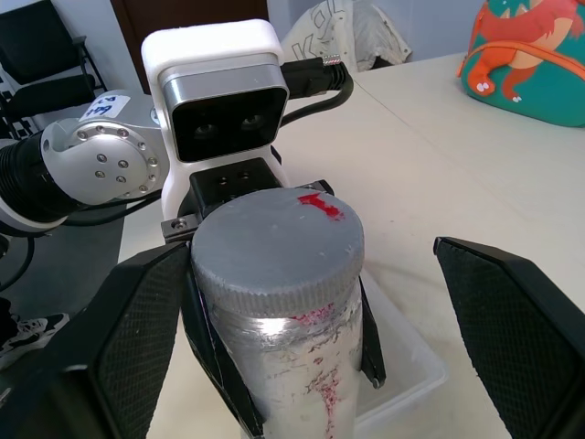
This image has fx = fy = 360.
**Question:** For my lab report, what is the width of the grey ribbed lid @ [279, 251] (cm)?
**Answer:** A gripper closing on the grey ribbed lid @ [279, 251] needs an opening of about 4.5 centimeters.

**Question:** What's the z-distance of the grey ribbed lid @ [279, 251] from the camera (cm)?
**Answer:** Along the camera's viewing axis, the grey ribbed lid @ [279, 251] is 9.3 centimeters out.

